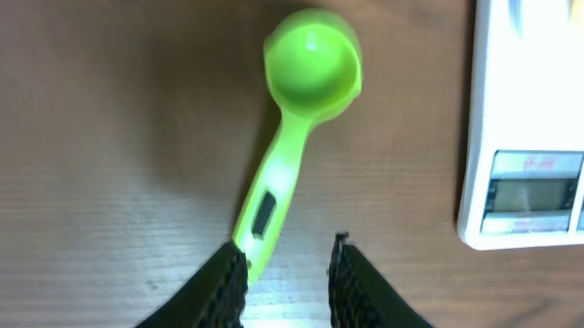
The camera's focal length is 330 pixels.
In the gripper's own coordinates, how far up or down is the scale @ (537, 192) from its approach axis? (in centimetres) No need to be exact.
4 cm down.

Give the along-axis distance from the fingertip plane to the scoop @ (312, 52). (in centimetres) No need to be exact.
About 10 cm.

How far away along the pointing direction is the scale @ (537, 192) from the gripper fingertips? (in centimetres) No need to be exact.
About 9 cm.

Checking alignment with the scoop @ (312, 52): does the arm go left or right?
Right.

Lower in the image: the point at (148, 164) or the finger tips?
The finger tips.

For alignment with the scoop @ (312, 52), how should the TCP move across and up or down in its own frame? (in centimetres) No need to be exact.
1 cm to the right, 4 cm up.

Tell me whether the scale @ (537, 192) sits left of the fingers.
No.

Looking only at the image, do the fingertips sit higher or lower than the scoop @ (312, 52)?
Lower.

